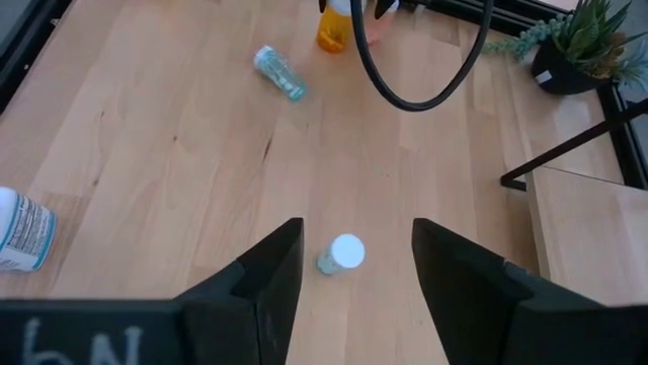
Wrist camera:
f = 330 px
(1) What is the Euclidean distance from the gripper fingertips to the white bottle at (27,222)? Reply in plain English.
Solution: Right now, the white bottle at (27,222) is 24.7 cm from the gripper tips.
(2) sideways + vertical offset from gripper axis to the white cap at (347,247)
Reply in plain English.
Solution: The in-plane displacement from the gripper axis to the white cap at (347,247) amounts to 0.7 cm to the right and 8.1 cm down.
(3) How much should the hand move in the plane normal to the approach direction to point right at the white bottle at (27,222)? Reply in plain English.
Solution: The in-plane displacement from the gripper axis to the white bottle at (27,222) amounts to 21.7 cm to the left and 5.1 cm down.
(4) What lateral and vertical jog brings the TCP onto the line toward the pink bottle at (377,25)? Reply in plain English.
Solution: The alignment correction needed for the pink bottle at (377,25) in the end effector's frame is 5.5 cm to the right and 9.4 cm up.
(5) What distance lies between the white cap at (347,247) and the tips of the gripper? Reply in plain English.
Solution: The white cap at (347,247) is located 14.8 cm from the end effector's fingertips.
